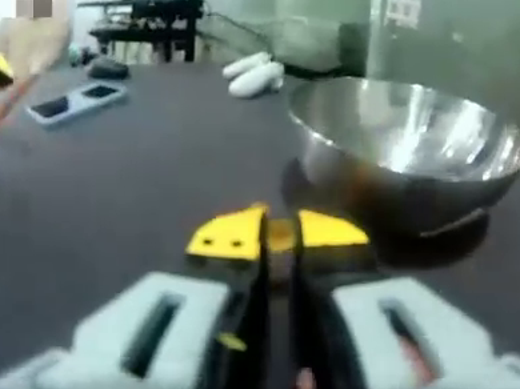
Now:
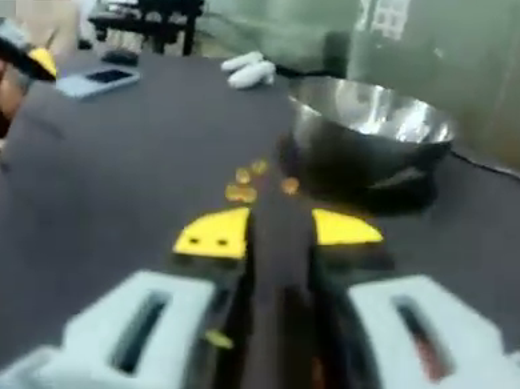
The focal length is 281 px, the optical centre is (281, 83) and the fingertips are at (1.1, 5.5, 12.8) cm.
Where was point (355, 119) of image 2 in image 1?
[387, 129]
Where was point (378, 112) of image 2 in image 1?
[417, 119]
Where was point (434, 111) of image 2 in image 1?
[486, 113]
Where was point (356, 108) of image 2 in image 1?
[388, 115]
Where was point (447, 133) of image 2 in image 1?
[513, 146]
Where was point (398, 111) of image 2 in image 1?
[443, 116]
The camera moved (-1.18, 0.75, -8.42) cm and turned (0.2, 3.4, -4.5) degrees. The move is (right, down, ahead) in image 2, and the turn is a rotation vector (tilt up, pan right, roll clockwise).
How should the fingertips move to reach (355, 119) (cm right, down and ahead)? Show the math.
In image 1: (387, 129)
Lens distortion: too large to triangulate
Estimated depth ≈ 35.2 cm
Right of the camera ≈ 9.6 cm
Down from the camera ≈ 4.7 cm
Offset = (right, down, depth) - fingertips = (9.6, 4.7, 35.2) - (1.1, 5.5, 12.8) = (8.5, -0.8, 22.4) cm
Between the fingers? no
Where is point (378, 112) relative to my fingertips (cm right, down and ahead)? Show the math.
In image 1: (417, 119)
Lens distortion: too large to triangulate
Estimated depth ≈ 35.6 cm
Right of the camera ≈ 12.9 cm
Down from the camera ≈ 3.9 cm
Offset = (right, down, depth) - fingertips = (12.9, 3.9, 35.6) - (1.1, 5.5, 12.8) = (11.8, -1.6, 22.8) cm
Between the fingers? no
